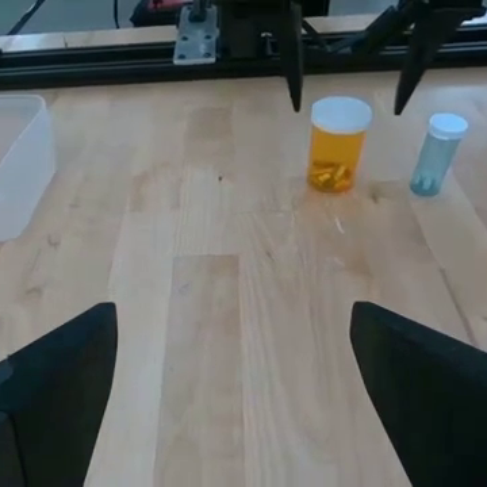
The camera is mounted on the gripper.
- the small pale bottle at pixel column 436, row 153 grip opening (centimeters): 2.5
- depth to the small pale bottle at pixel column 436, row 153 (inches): 12.9
